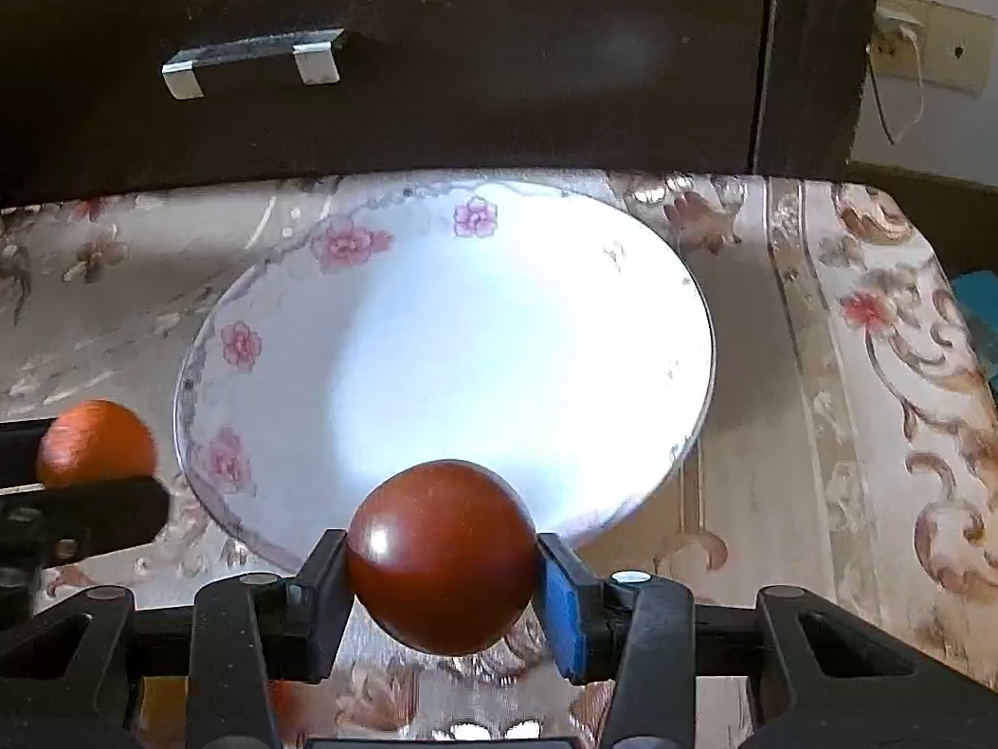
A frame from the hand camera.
If I'm facing the camera, should I look to my left or right of the round brown fruit seen at <440, 540> to find the small orange seen at <98, 438>?
Right.
To close the gap between the round brown fruit seen at <440, 540> and the small orange seen at <98, 438> by moving only the round brown fruit seen at <440, 540>, which way should the arm slide it in the image, left or right?
Left.
